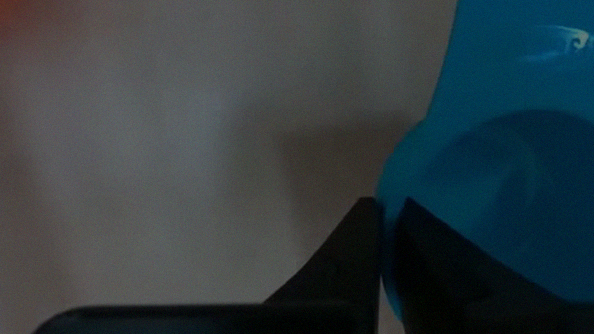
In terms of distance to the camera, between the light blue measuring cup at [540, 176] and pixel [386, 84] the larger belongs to pixel [386, 84].
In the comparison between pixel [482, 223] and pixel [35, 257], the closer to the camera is pixel [482, 223].
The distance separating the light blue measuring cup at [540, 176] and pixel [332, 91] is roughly 3 inches.
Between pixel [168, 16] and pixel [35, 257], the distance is 4 inches.
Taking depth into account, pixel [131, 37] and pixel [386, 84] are 4 inches apart.
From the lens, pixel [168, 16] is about 6 inches away.
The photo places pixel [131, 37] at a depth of 6 inches.
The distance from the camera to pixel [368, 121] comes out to 6 inches.
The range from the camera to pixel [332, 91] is 6 inches.
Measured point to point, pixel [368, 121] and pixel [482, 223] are 2 inches apart.
